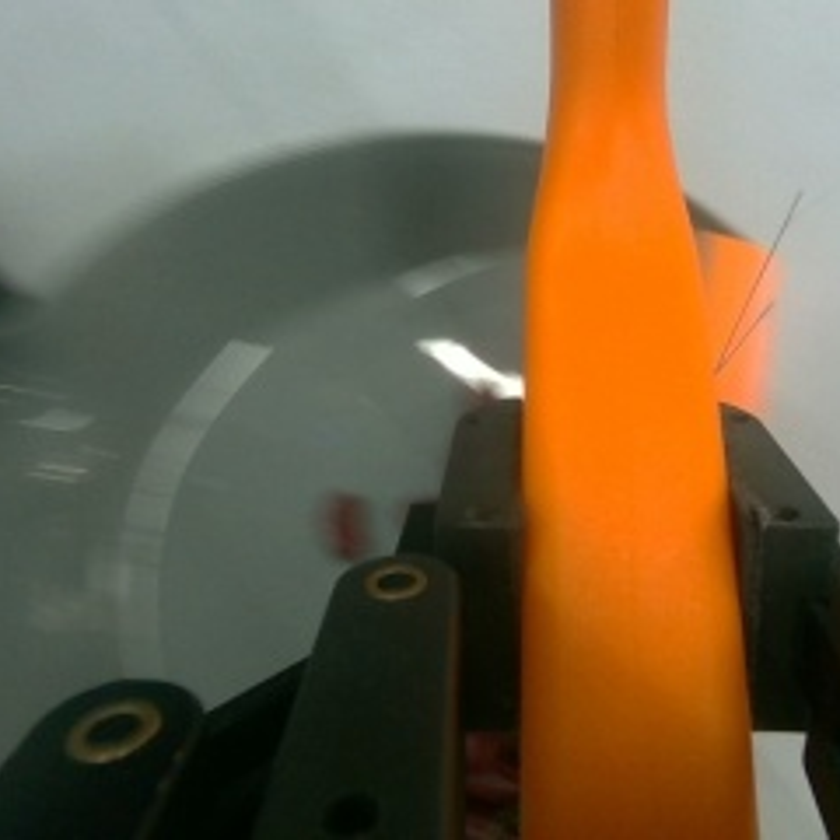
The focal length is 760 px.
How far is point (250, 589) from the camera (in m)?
0.17
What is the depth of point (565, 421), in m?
0.09
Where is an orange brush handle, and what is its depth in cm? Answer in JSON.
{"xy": [635, 726], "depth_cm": 7.3}
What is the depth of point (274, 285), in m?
0.18
